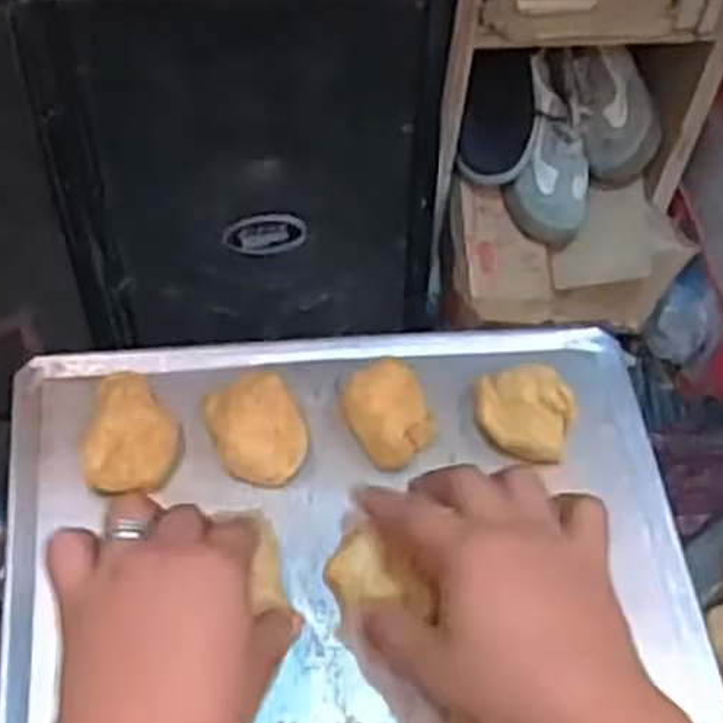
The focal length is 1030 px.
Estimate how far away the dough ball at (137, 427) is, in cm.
51.5
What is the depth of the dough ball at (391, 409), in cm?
52.6
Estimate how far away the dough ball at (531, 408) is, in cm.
53.1
